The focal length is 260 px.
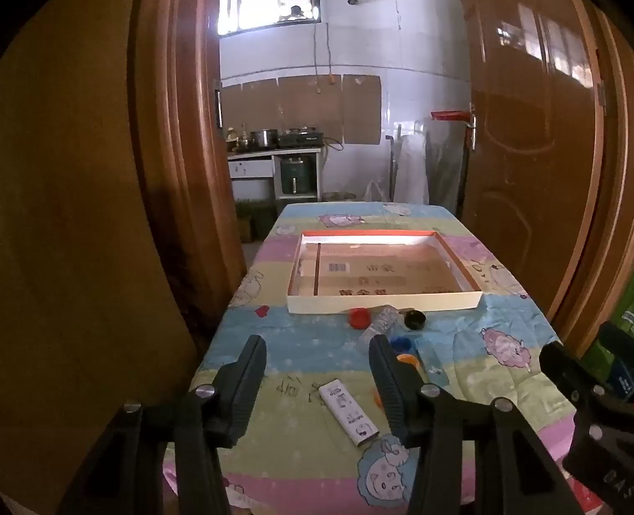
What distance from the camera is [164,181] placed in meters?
0.273

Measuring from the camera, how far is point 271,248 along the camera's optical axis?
1.818 ft

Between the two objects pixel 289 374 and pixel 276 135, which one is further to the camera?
pixel 276 135

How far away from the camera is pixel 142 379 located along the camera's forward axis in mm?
200

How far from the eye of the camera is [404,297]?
34.6cm

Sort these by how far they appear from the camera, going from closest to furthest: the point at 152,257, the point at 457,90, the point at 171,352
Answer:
the point at 152,257 < the point at 171,352 < the point at 457,90

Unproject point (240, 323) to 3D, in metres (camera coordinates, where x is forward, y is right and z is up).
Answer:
(0.350, -0.110, -0.094)

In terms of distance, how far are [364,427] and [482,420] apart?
0.184m

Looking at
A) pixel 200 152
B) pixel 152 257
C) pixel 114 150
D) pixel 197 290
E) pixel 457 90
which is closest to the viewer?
pixel 114 150

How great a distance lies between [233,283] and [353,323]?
22.1 cm

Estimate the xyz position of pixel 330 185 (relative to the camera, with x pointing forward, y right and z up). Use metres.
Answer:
(2.304, 0.120, 0.664)

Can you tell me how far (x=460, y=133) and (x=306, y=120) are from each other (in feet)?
4.353

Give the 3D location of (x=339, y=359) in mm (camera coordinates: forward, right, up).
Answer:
(293, 27, -123)

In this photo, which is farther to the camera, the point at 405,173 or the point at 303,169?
the point at 303,169

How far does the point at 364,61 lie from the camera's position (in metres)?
1.772

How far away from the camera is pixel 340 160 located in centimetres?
221.4

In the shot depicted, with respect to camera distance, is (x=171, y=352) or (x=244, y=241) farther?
(x=244, y=241)

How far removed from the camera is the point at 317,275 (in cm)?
45.4

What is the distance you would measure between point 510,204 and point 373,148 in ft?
5.266

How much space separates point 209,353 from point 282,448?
162mm

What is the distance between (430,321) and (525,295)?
9.39 inches

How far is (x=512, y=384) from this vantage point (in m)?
0.221

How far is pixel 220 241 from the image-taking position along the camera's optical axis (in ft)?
1.281
